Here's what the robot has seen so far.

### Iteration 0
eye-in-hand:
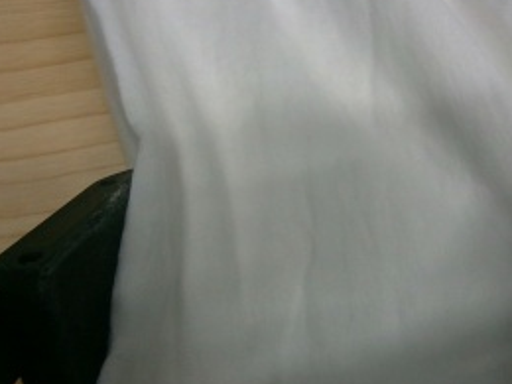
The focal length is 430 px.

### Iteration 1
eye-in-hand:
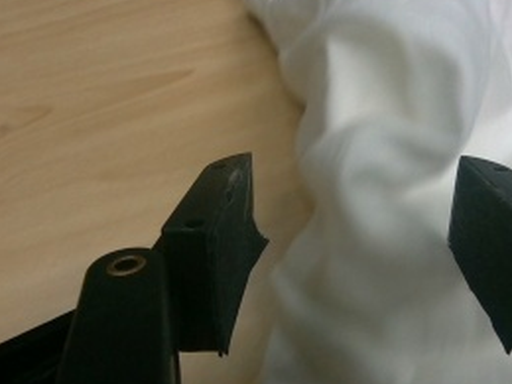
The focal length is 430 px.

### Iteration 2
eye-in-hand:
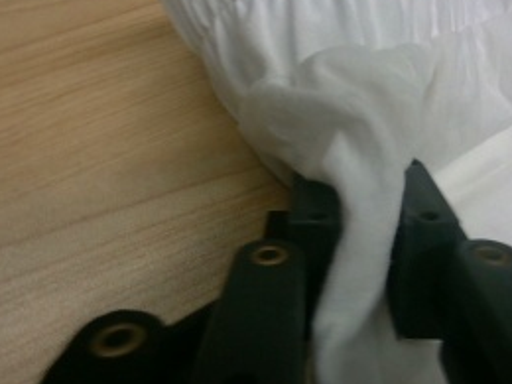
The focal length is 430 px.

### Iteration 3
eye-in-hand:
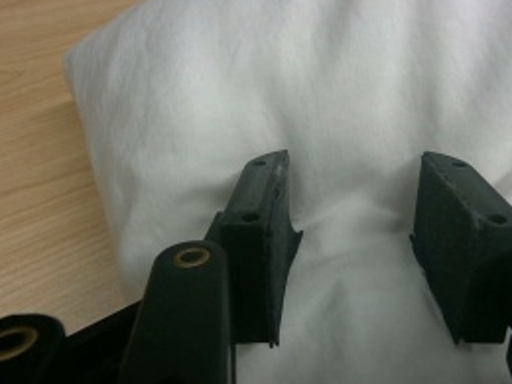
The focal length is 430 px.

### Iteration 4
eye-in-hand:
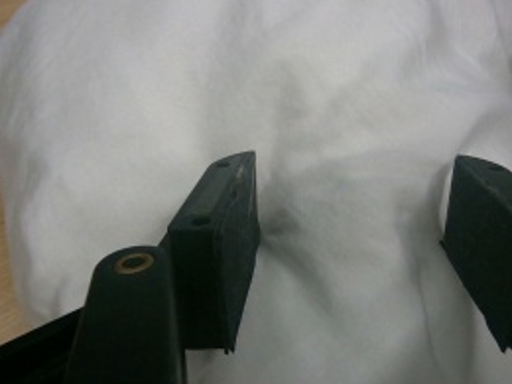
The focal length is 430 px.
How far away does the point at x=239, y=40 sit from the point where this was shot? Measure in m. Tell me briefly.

Looks like 0.132 m.

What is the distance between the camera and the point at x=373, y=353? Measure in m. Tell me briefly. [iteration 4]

I'd estimate 0.091 m.

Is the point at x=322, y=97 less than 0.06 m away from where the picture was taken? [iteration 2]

No

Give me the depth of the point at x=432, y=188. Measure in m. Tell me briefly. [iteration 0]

Approximately 0.102 m.

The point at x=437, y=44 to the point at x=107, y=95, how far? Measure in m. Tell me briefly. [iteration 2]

roughly 0.090 m

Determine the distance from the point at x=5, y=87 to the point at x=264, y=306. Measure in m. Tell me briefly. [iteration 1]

~0.178 m

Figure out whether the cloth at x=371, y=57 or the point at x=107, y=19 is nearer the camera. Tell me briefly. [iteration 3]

It looks like the cloth at x=371, y=57 is nearer.

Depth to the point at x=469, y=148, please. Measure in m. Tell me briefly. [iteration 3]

About 0.114 m.

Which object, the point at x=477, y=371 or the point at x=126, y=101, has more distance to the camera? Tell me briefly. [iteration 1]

the point at x=126, y=101

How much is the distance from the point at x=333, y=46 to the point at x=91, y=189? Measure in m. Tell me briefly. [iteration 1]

Just about 0.126 m.

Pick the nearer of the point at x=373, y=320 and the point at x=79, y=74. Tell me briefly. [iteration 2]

the point at x=373, y=320

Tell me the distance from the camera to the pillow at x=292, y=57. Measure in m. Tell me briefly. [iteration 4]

About 0.127 m.

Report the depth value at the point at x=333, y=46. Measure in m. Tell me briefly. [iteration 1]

0.188 m, roughly.

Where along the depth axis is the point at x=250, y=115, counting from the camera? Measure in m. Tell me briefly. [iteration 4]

The depth is 0.118 m.

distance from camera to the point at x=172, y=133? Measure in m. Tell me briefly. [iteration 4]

0.116 m from the camera.

